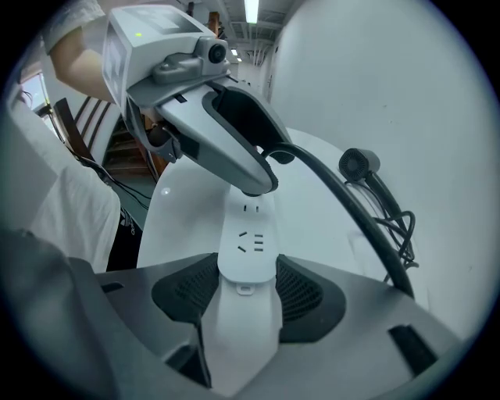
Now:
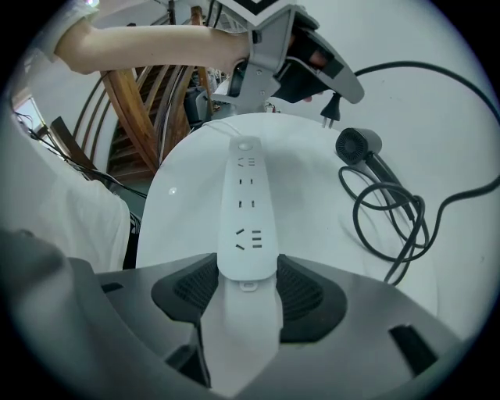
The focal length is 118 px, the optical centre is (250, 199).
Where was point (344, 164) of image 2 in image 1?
[346, 180]
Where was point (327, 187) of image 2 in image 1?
[329, 199]
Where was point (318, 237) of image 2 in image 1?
[322, 243]
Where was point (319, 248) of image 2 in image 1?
[323, 253]
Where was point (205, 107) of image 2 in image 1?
hidden
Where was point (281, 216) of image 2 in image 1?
[289, 221]
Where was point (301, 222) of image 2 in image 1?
[307, 228]
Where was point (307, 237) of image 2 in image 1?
[312, 242]
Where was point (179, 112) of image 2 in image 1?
hidden
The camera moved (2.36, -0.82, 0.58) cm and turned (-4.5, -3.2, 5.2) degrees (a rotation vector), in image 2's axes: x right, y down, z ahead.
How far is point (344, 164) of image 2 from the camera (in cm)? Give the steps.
Match in image 1: (346, 180)
Lens distortion: too large to triangulate
Depth by eye ≈ 19.9 cm
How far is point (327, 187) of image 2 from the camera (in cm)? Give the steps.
Match in image 1: (329, 199)
Lens distortion: too large to triangulate
Depth by eye ≈ 16.7 cm
